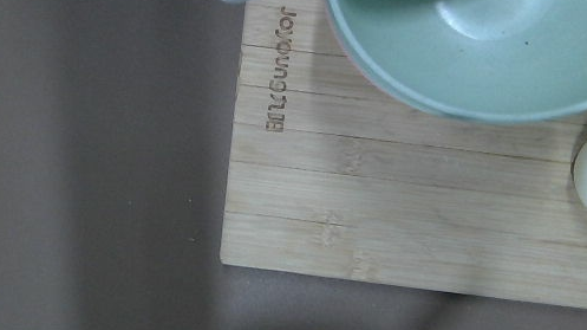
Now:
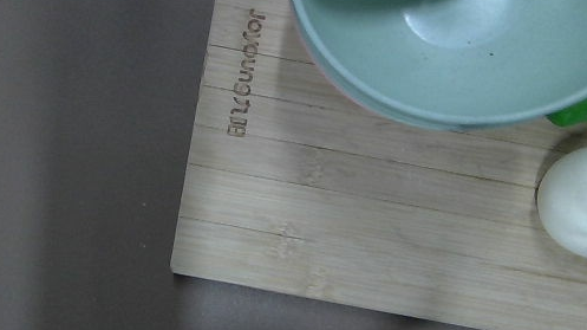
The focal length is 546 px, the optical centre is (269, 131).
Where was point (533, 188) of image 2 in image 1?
[569, 163]
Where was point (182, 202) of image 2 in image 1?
[227, 198]
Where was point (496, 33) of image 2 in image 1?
[530, 22]
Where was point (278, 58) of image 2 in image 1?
[311, 53]
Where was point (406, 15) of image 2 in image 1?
[439, 9]
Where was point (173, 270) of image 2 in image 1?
[222, 261]
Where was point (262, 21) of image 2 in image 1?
[294, 18]
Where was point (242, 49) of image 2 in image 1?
[276, 46]
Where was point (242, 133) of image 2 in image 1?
[280, 127]
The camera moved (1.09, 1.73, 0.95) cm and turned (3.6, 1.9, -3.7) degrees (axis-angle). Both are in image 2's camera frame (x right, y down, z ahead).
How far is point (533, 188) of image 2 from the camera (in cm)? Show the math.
In image 1: (569, 163)
Lens distortion: small
With the camera's turn undone = (569, 163) rotated by (-3.6, -1.9, 3.7) degrees = (544, 215)
Parallax in y = 215 − 188 = 27 px
Pixels from centre = 215 − 131 = 84 px
Depth = (focal length × move down − pixels from centre × move ahead) / parallax = (546 × 1.73 − 84 × 0.95) / 27 = (944.58 − 79.8) / 27 = 864.78 / 27 = 32.0 cm
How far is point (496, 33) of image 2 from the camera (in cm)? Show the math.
In image 1: (530, 22)
Lens distortion: small
With the camera's turn undone = (530, 22) rotated by (-3.6, -1.9, 3.7) degrees = (511, 75)
Parallax in y = 75 − 33 = 42 px
Pixels from centre = 75 − 131 = -56 px
Depth = (focal length × move down − pixels from centre × move ahead) / parallax = (546 × 1.73 − (-56) × 0.95) / 42 = (944.58 − (-53.2)) / 42 = 997.78 / 42 = 23.8 cm
